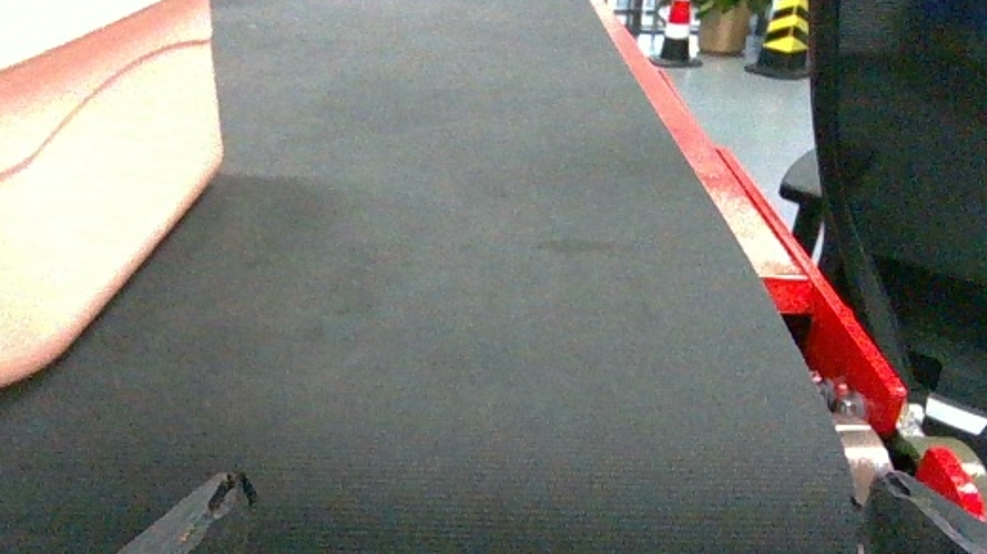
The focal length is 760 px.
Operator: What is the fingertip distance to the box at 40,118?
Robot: 272 millimetres
